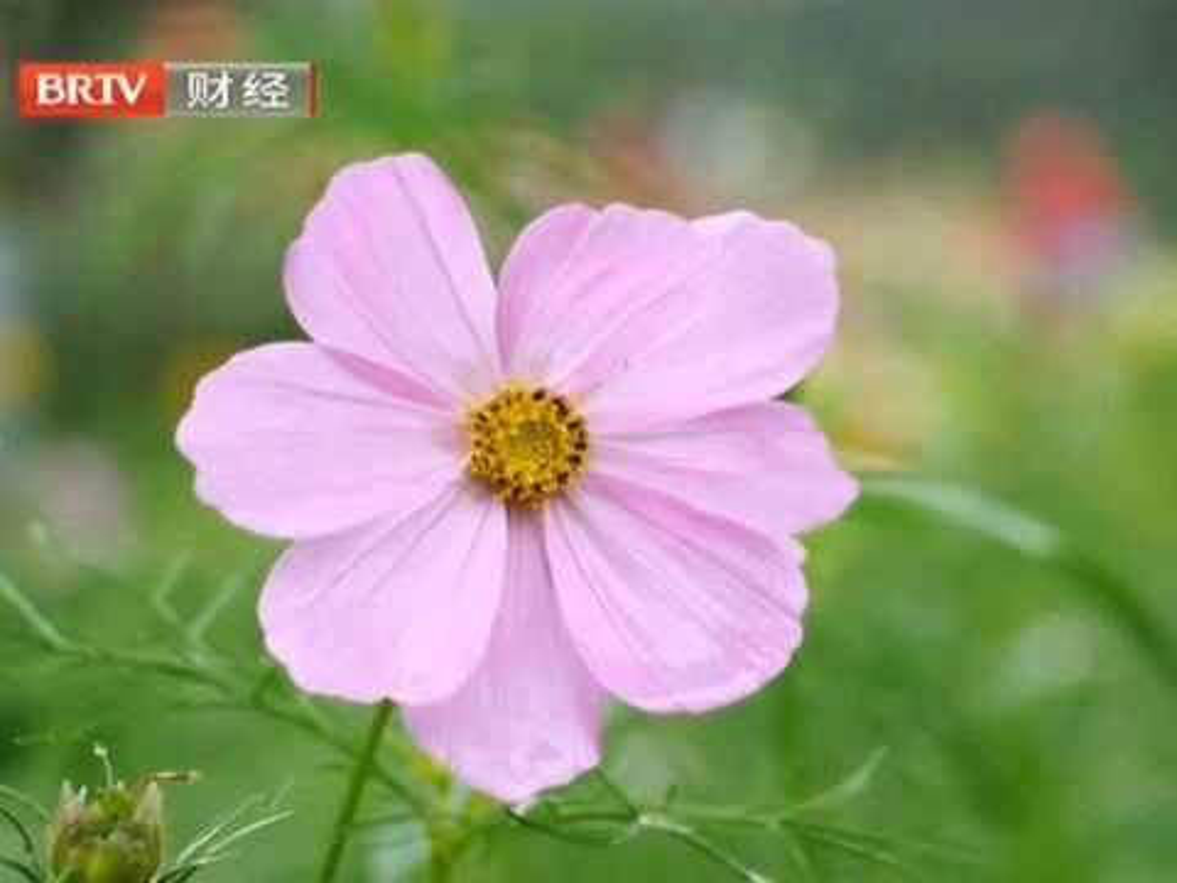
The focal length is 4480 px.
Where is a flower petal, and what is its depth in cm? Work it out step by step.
Position in the image: (518, 692)
Endpoints: (503, 798), (538, 518)
Apparent span = √((538 − 503)² + (798 − 518)²) = 282 px
True span ≈ 3.0 cm
Distance = focal length × true span ÷ apparent span = 4480 × 3.0 ÷ 282 = 47.7 cm
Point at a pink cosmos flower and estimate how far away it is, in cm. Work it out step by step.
Position in the image: (530, 464)
Endpoints: (197, 469), (830, 459)
Apparent span = √((830 − 197)² + (469 − 459)²) = 633 px
True span ≈ 6.8 cm
Distance = focal length × true span ÷ apparent span = 4480 × 6.8 ÷ 633 = 48.1 cm
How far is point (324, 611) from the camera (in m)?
0.469
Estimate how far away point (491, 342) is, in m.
0.493
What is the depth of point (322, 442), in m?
0.477
